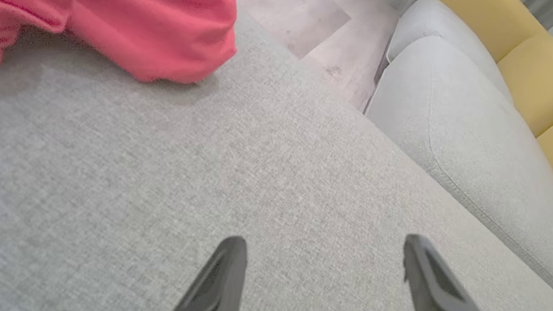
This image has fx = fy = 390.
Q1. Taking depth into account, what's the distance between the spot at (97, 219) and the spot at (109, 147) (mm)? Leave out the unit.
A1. 37

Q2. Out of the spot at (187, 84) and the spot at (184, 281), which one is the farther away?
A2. spot at (187, 84)

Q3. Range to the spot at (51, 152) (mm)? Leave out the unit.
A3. 164

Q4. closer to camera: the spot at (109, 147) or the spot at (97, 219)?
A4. spot at (97, 219)

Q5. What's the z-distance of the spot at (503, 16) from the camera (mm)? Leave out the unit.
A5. 2398

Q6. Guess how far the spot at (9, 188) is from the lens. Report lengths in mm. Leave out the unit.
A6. 146

